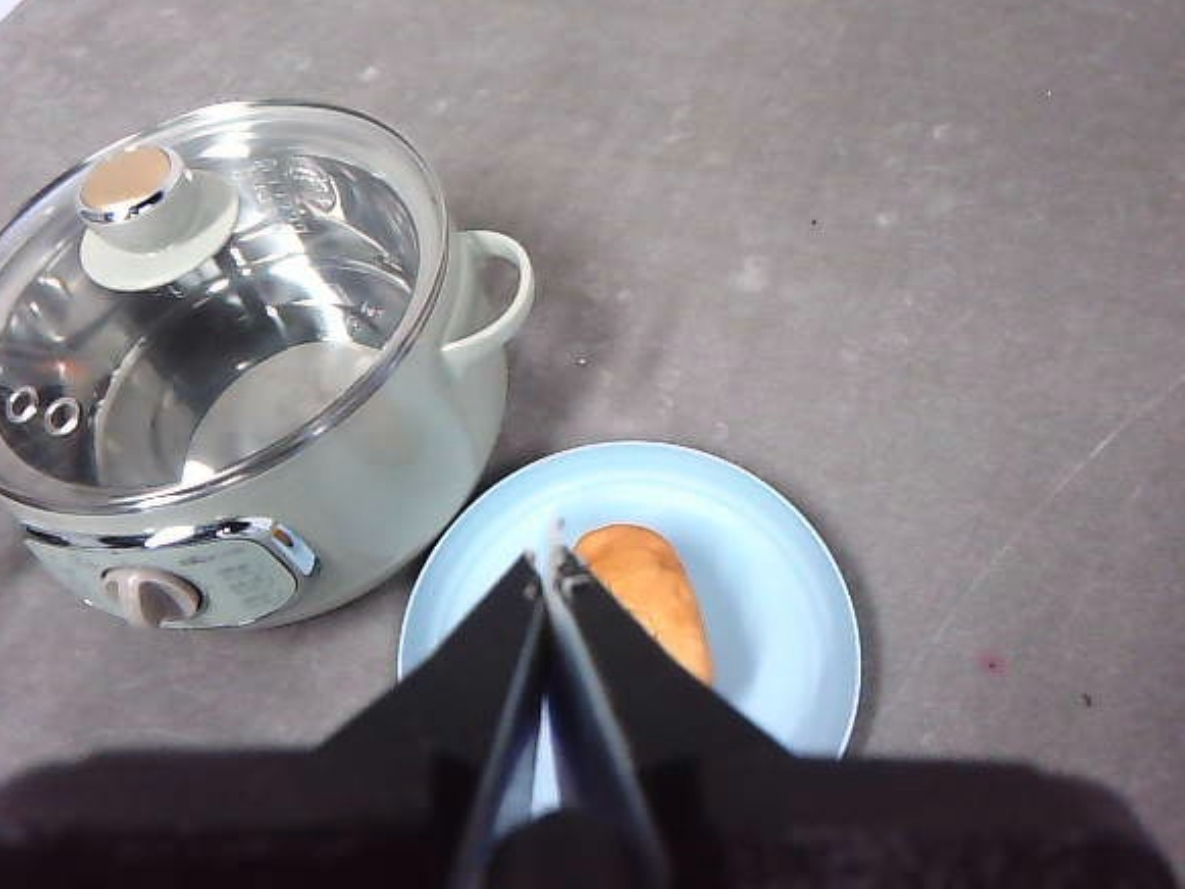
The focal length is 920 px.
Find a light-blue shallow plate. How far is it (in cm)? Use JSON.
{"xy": [769, 588], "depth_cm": 42.8}
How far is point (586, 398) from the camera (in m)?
0.516
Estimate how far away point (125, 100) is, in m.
0.770
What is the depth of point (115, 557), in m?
0.355
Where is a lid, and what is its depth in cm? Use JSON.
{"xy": [209, 292], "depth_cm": 51.2}
